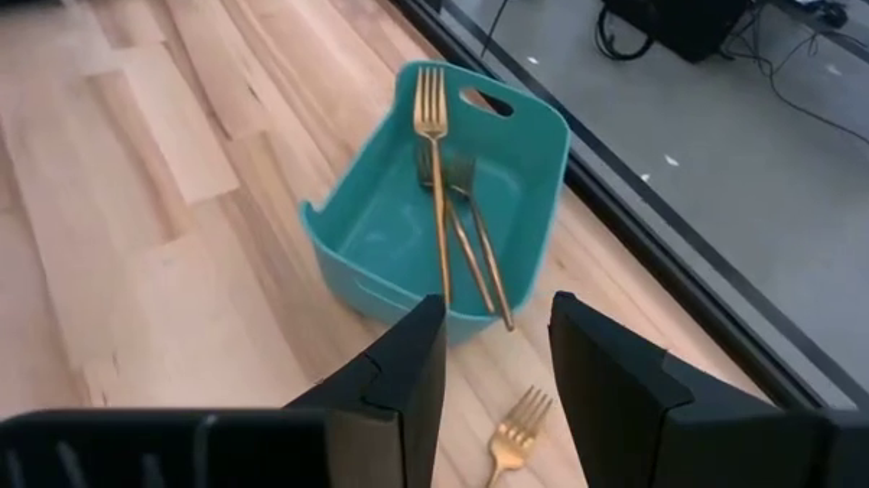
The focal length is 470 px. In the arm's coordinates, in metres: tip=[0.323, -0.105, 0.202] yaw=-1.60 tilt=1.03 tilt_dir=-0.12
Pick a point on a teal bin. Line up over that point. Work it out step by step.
Teal bin: at (370, 228)
Going straight down, the gripper lands at: (419, 480)
Gap right in the image ≈ -0.050 m
Gap up in the image ≈ 0.174 m
Image right, in the arm's axes = (cos(yaw), sin(yaw)) = (cos(-1.60), sin(-1.60)) = (-0.029, -1.000)
Image up, in the arm's axes = (-sin(yaw), cos(yaw)) = (1.000, -0.029)
Move = gap right * image right + gap up * image up = -0.050 * (-0.029, -1.000) + 0.174 * (1.000, -0.029) = (0.175, 0.045) m
New position = tip + move = (0.323, -0.105) + (0.175, 0.045) = (0.498, -0.060) m
Length of the move = sqrt(0.175^2 + 0.045^2) = 0.181 m
Lined up to begin with (within 0.02 m)? 0.181 >= 0.02, so no
